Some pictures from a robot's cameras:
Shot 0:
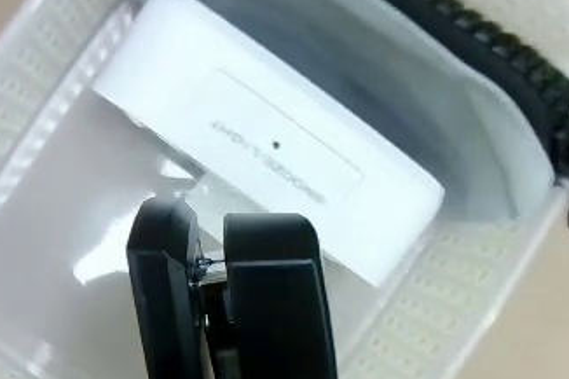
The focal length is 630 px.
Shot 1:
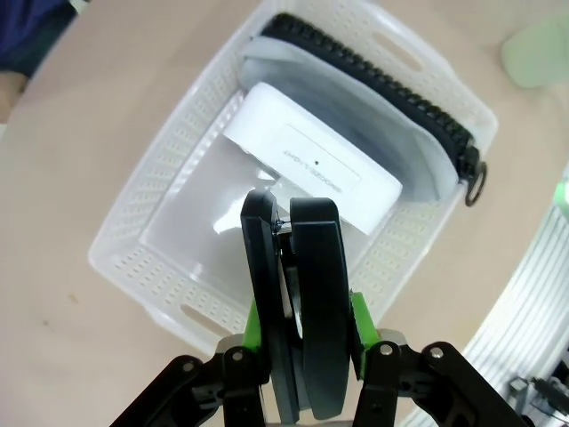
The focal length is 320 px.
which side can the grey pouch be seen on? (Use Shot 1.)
right

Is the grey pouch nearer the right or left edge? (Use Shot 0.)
right

